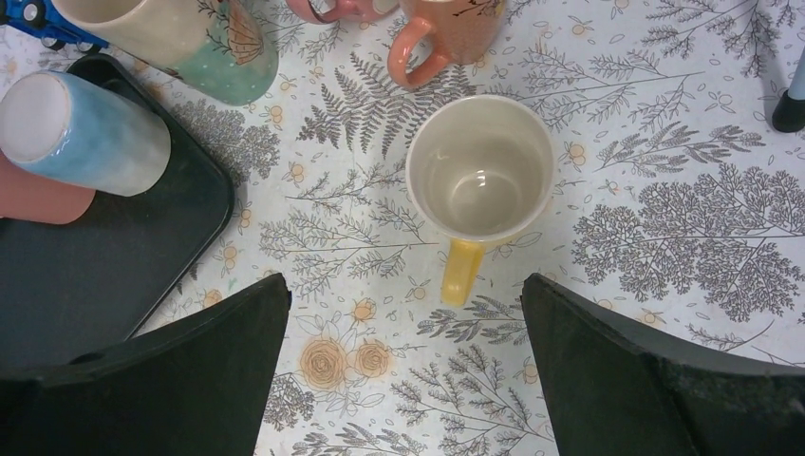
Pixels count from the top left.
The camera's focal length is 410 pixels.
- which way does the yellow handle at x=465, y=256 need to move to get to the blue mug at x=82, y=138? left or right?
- left
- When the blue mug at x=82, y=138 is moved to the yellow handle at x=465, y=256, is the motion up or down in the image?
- down
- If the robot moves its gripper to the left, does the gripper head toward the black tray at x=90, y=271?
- yep
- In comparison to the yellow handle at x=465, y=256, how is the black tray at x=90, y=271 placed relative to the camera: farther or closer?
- farther
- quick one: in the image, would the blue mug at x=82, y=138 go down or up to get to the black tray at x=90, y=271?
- down
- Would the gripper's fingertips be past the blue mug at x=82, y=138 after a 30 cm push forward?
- yep
